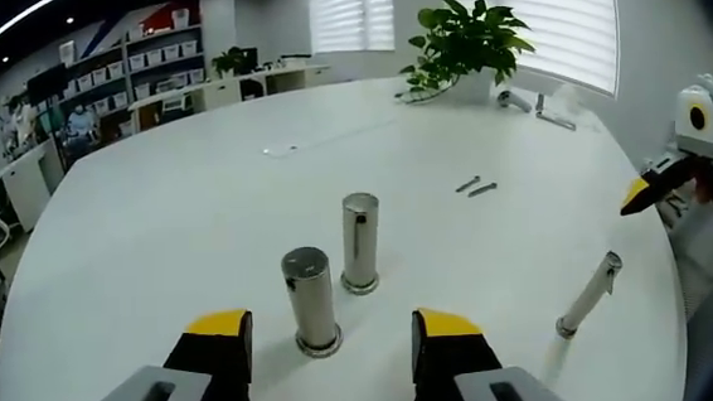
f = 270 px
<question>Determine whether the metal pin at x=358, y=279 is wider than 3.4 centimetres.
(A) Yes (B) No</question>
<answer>B</answer>
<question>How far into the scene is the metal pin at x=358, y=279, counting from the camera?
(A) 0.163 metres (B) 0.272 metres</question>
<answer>A</answer>
